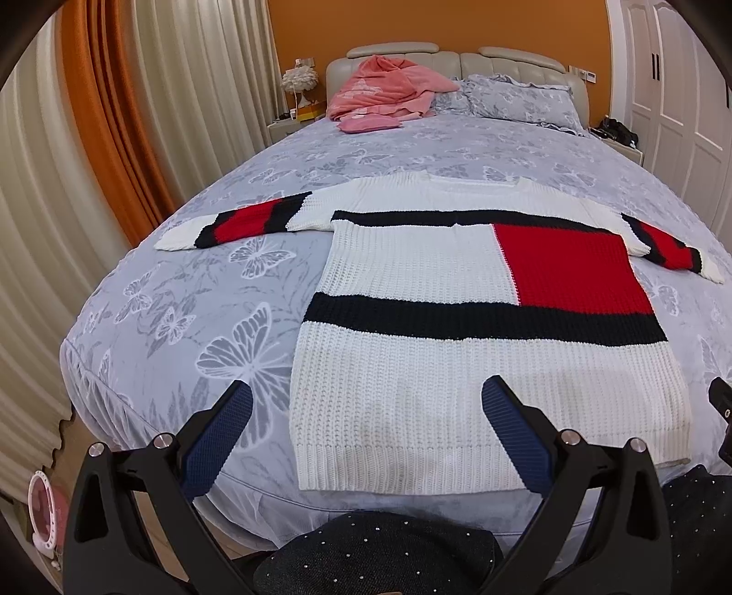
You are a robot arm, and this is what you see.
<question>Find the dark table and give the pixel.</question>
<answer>This image doesn't seem to have a dark table in it.</answer>
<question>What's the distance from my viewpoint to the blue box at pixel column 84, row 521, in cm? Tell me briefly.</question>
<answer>I can't find the blue box in this picture.</answer>
<question>Depth of the bed at pixel column 183, row 293 from the viewer, in cm? Tell me briefly.</question>
<answer>Somewhere near 35.2 centimeters.</answer>
